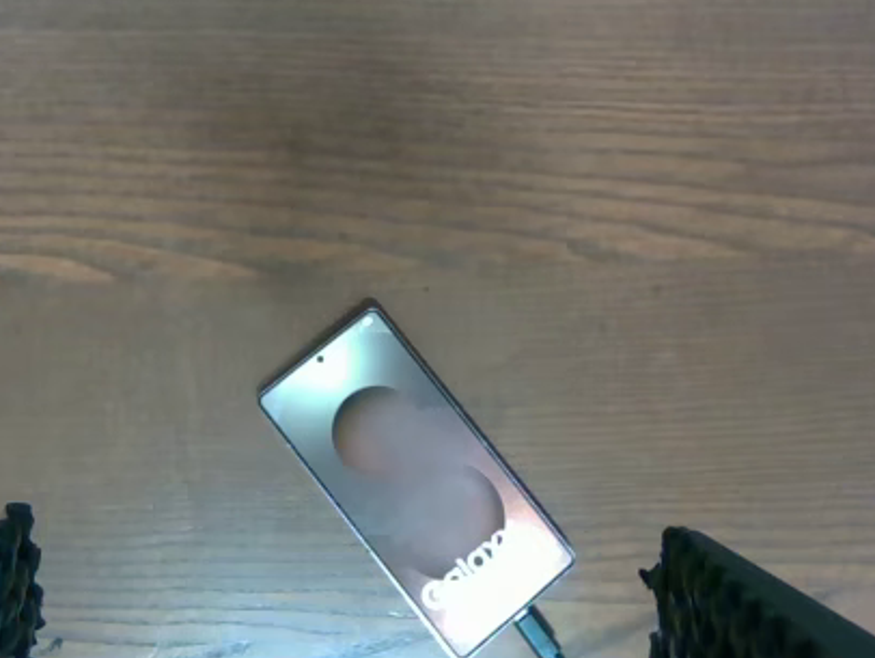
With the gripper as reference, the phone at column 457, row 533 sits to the right.
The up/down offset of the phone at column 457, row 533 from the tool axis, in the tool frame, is 175 millimetres down.
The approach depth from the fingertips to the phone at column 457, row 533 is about 193 millimetres.
